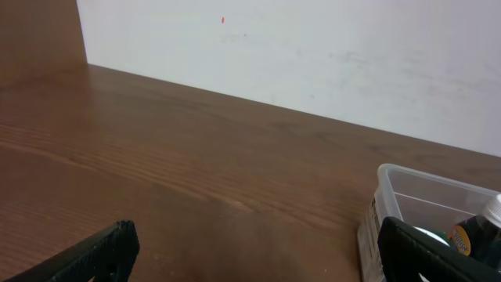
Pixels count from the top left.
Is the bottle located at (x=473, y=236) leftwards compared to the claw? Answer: No
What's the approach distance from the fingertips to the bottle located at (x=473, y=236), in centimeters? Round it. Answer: 10 centimeters
